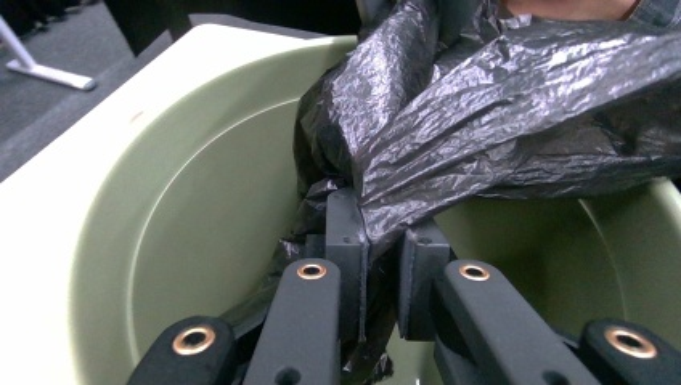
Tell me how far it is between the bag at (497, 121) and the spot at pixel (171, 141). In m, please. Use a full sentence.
The bag at (497, 121) and the spot at pixel (171, 141) are 0.140 metres apart.
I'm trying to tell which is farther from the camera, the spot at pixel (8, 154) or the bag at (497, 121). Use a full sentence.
Checking the spot at pixel (8, 154) against the bag at (497, 121), the farther from the camera turns out to be the spot at pixel (8, 154).
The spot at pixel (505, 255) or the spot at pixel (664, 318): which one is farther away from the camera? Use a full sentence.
Of the pair the spot at pixel (505, 255) and the spot at pixel (664, 318), the one farther out is the spot at pixel (505, 255).
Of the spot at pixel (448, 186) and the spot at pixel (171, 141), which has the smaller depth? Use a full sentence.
In the comparison between the spot at pixel (448, 186) and the spot at pixel (171, 141), the closer to the camera is the spot at pixel (448, 186).
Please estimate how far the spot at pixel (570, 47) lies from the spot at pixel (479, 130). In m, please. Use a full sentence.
The direct distance between the spot at pixel (570, 47) and the spot at pixel (479, 130) works out to 0.038 metres.
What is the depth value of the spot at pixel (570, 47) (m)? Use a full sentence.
The distance from the camera to the spot at pixel (570, 47) comes out to 0.095 metres.
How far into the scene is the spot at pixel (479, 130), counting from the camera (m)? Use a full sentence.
The estimated depth of the spot at pixel (479, 130) from the camera is 0.089 metres.
